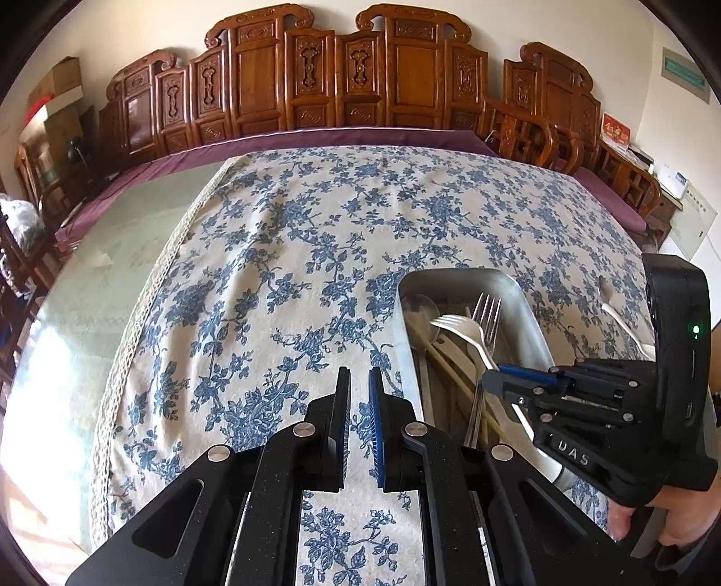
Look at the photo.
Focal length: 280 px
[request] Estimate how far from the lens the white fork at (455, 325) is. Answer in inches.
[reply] About 8.0 inches.
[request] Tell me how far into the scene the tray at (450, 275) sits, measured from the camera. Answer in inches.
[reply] About 9.8 inches.
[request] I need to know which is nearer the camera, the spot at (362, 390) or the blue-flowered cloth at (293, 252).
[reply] The spot at (362, 390).
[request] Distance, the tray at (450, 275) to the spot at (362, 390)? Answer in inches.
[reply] About 5.2 inches.
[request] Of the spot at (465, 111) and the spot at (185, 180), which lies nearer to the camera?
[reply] The spot at (185, 180).
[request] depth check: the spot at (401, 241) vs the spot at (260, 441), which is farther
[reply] The spot at (401, 241).
